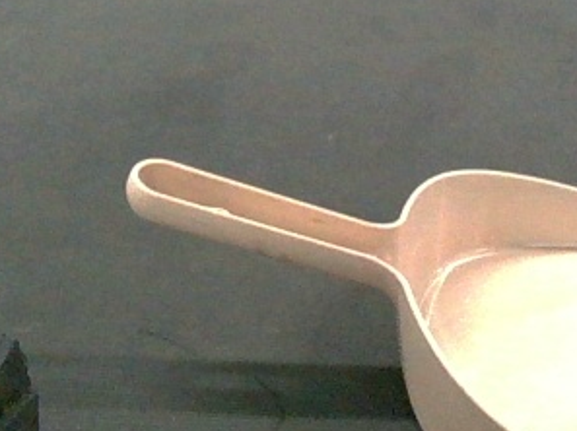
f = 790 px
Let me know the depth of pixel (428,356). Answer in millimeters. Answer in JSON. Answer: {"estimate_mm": 317}
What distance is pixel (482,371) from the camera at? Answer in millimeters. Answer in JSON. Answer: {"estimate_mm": 373}
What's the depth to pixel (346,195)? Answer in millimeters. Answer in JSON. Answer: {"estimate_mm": 519}
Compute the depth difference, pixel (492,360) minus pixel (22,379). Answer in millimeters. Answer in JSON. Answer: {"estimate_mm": 280}
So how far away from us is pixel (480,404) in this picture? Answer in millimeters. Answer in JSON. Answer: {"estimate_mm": 295}
